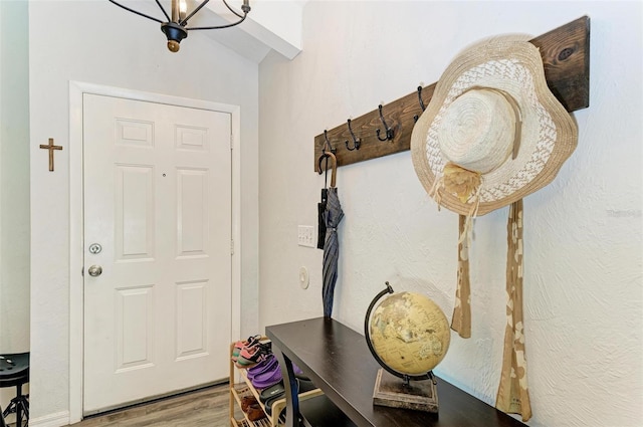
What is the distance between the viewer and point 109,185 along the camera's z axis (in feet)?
6.64

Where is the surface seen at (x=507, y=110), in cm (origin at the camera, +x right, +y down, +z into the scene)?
(36, -20, 64)

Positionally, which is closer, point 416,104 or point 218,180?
point 416,104

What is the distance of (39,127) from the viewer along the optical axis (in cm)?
184

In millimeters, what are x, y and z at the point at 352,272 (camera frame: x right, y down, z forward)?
(125, 242, 1347)

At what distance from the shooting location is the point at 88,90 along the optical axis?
1972 millimetres

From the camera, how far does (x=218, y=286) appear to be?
2336 mm

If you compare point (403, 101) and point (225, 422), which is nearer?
point (403, 101)

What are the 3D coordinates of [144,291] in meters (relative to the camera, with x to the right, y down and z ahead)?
(-1.14, 0.50, 2.12)

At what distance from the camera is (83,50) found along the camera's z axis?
196 centimetres

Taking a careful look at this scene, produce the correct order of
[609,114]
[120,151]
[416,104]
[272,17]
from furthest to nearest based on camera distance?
1. [120,151]
2. [272,17]
3. [416,104]
4. [609,114]

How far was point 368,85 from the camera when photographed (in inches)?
50.0

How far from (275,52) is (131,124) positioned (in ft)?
3.36

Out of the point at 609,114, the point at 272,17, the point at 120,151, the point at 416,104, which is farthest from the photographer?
the point at 120,151

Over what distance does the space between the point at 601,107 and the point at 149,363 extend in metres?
2.51

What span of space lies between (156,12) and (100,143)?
3.05 ft

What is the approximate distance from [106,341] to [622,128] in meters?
2.52

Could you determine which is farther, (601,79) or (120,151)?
(120,151)

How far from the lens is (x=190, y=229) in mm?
2244

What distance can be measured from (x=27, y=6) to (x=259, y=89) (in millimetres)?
1427

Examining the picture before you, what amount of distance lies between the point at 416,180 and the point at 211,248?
67.2 inches

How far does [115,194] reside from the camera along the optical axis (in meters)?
2.04

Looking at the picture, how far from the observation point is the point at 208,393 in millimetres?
2236
